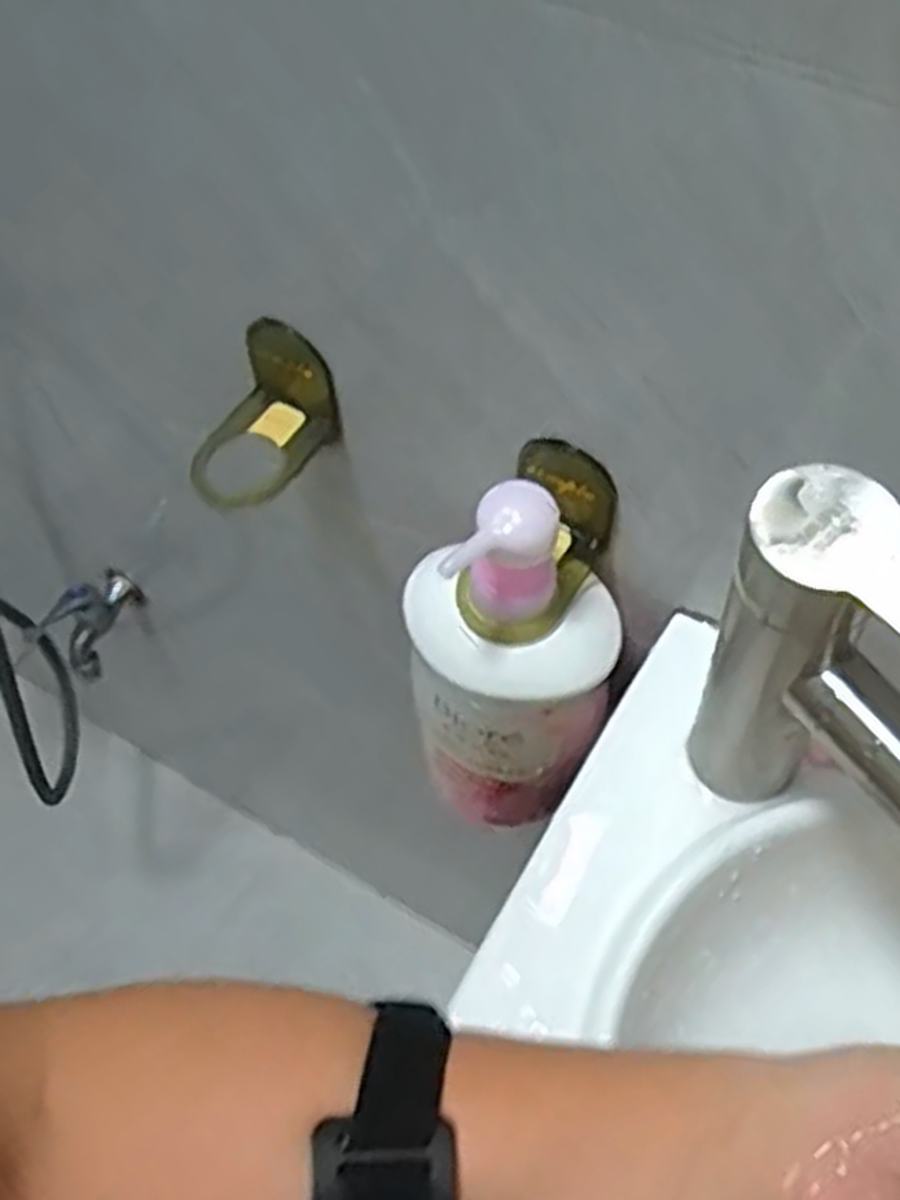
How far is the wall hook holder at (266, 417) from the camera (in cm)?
49.9
